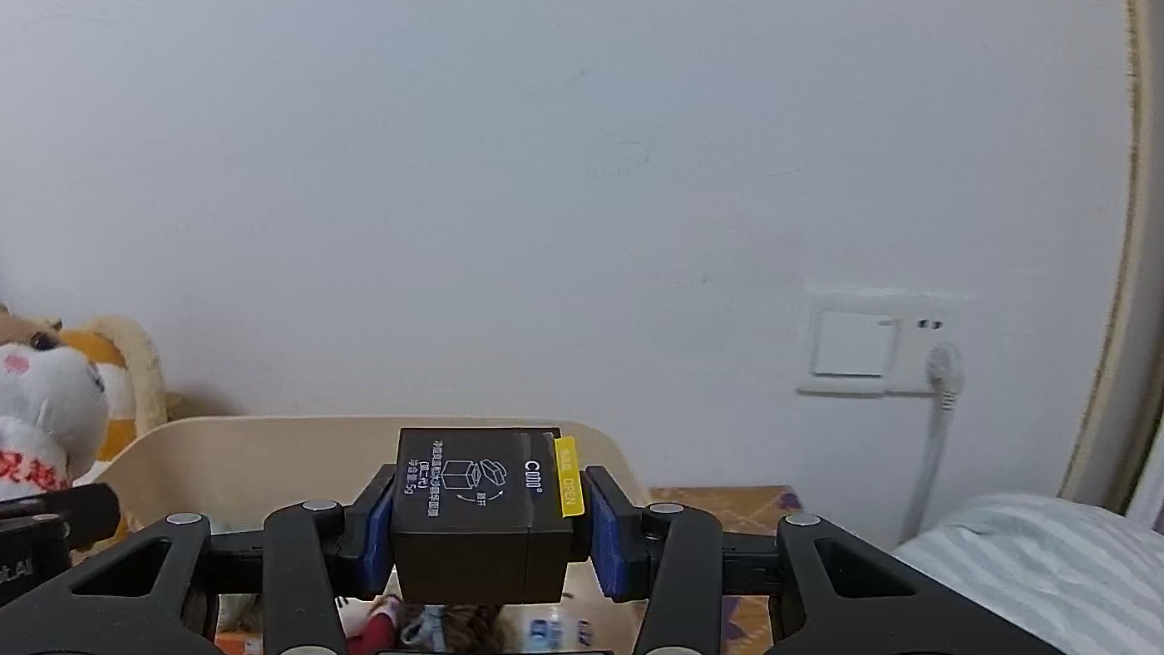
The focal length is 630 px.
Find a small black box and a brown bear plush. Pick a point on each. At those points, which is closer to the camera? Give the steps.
Small black box: pixel (482, 529), depth: about 11.7 cm
Brown bear plush: pixel (21, 416), depth: about 16.0 cm
Depths: 11.7 < 16.0
Closer to the camera: small black box
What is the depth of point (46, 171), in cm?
47.0
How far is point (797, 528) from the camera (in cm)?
8.6
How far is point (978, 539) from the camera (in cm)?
35.7
